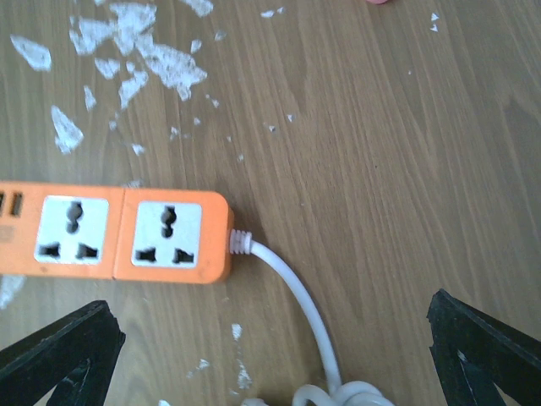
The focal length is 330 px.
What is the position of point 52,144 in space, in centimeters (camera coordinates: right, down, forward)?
(-14.3, -3.9, 21.3)

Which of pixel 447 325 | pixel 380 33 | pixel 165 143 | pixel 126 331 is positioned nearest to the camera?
pixel 447 325

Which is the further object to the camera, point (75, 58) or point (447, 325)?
point (75, 58)

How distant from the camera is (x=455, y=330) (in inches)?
3.18

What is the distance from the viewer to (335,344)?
0.19 m

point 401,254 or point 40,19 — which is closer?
point 401,254

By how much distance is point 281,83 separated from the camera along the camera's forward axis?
0.748 feet

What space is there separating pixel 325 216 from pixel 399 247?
0.161ft

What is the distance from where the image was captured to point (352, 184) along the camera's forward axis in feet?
0.70

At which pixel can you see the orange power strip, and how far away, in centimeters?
[114,233], 17.1 centimeters

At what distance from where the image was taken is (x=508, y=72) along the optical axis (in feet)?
0.77

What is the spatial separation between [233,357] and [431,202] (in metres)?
0.15

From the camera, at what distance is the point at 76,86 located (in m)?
0.22

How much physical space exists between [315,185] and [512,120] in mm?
147

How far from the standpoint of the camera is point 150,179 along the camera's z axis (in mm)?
210

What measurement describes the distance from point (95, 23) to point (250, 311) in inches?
8.94

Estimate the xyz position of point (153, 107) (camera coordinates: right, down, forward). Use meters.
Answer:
(-0.079, -0.065, 0.221)

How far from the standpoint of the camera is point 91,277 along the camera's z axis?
6.52 inches
